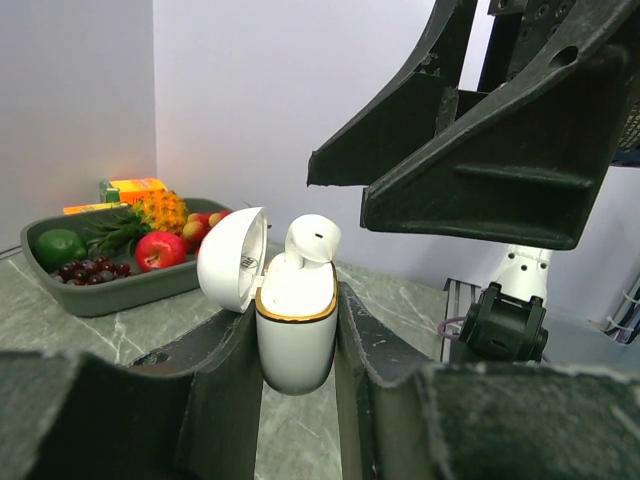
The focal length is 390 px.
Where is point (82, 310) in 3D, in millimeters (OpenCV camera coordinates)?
(-324, 93, 531)

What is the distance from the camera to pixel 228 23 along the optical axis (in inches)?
29.49

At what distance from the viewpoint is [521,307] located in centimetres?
44.0

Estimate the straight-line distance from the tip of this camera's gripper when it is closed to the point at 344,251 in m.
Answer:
0.698

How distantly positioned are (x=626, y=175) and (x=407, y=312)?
418 mm

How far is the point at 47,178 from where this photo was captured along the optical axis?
2.351 ft

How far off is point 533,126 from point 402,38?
617mm

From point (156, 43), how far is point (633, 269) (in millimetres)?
1008

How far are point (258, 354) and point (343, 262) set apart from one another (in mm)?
687

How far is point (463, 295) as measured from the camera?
0.747m

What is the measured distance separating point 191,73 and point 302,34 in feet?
0.852

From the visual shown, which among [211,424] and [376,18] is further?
[376,18]

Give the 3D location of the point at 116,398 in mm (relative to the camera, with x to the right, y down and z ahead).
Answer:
(-21, 16, 41)

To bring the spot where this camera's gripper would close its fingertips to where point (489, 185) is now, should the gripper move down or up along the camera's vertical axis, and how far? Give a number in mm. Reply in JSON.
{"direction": "up", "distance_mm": 37}

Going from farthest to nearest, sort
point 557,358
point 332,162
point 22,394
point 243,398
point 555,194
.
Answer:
point 557,358 → point 332,162 → point 555,194 → point 243,398 → point 22,394

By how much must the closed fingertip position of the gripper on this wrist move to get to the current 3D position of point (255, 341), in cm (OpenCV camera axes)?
(-1.2, 1.1, -3.7)

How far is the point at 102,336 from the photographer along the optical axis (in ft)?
1.702

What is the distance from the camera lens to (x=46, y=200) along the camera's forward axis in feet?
2.391

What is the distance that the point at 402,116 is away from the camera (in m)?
0.188

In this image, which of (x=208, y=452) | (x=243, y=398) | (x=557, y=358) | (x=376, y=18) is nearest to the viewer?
(x=208, y=452)

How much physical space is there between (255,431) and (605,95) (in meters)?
0.151

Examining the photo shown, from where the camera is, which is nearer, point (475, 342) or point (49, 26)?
point (475, 342)

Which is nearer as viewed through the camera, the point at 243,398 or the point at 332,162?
the point at 243,398

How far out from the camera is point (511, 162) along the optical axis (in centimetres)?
13.2

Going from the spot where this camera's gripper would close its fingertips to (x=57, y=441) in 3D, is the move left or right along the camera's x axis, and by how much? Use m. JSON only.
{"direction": "left", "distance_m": 0.017}

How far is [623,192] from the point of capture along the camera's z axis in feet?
2.093

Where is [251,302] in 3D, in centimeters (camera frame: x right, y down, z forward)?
(-2.0, 1.8, 11.5)
